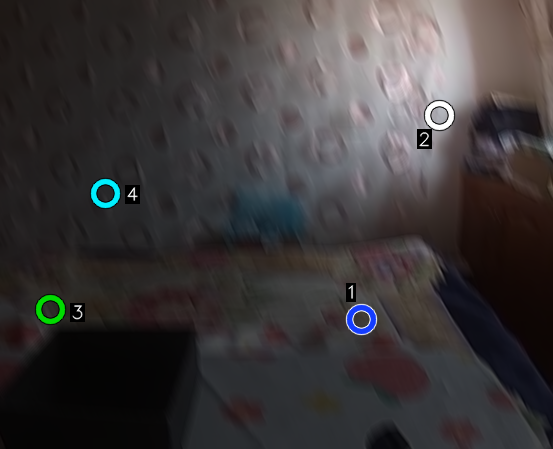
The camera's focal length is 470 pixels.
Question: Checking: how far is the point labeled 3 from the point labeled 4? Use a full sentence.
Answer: The distance separating the point labeled 3 and the point labeled 4 is roughly 1.11m.

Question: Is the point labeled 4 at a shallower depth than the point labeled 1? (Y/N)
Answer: N

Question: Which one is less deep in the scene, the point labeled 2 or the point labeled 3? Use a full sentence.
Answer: Of the point labeled 2 and the point labeled 3, the shallower in depth is the point labeled 3.

